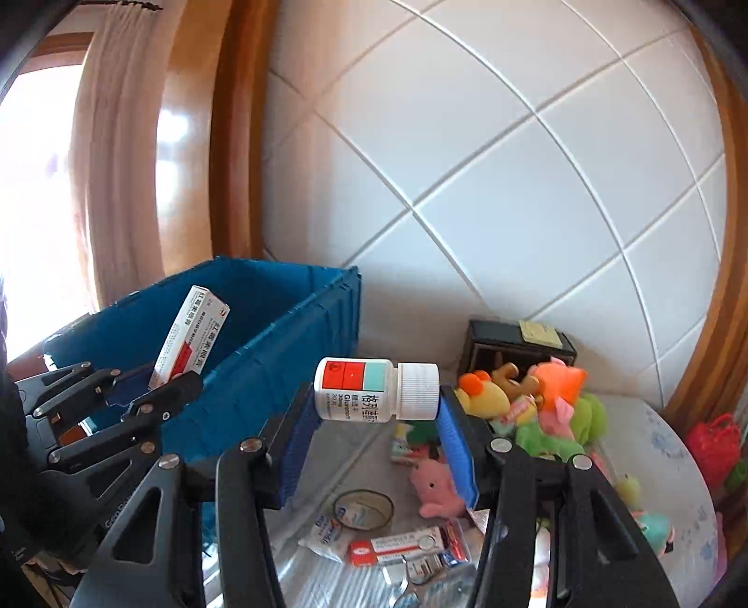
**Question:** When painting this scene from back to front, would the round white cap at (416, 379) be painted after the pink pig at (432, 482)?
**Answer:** Yes.

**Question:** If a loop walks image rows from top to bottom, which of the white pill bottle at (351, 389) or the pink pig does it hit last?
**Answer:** The pink pig.

